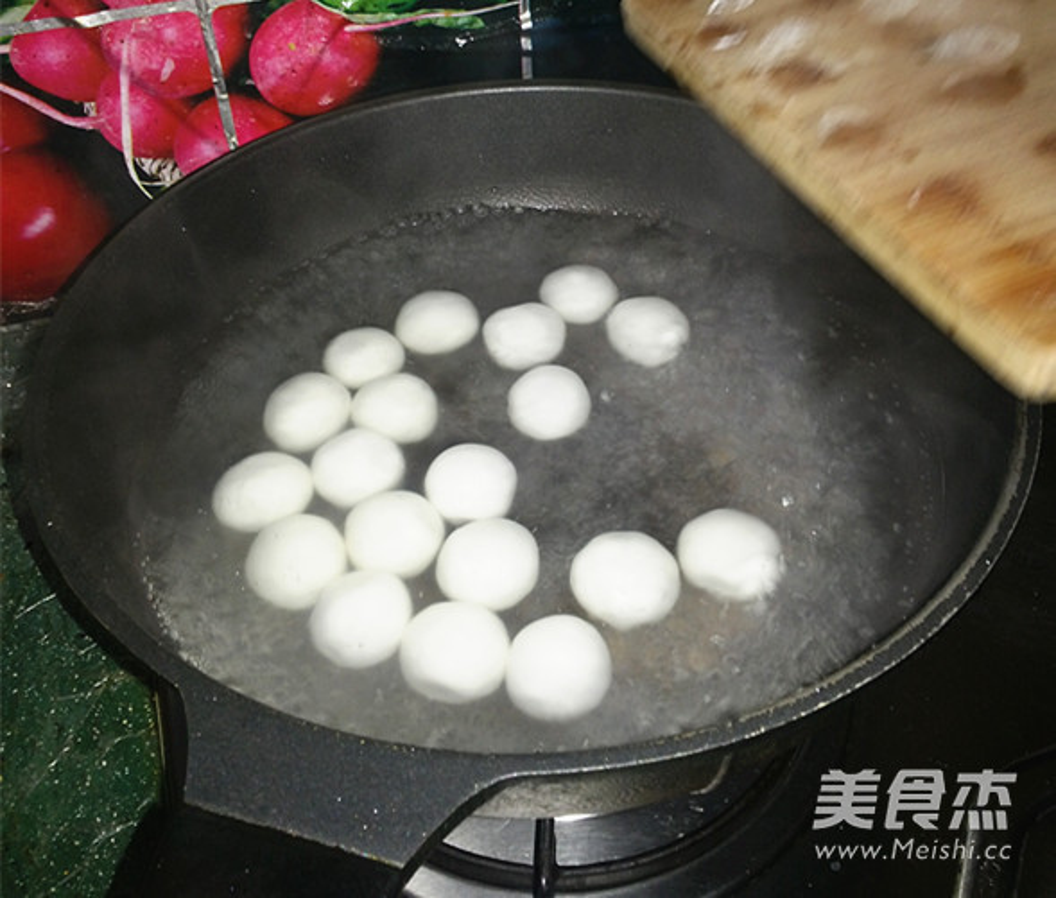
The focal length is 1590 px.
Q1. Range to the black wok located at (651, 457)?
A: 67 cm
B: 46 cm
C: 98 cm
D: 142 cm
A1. B

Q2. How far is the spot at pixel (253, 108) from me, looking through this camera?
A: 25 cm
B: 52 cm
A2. B

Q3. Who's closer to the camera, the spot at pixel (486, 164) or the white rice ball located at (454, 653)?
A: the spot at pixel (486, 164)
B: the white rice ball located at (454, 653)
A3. B

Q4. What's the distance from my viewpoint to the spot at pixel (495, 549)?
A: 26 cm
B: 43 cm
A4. B

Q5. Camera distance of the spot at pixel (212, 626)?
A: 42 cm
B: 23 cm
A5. A

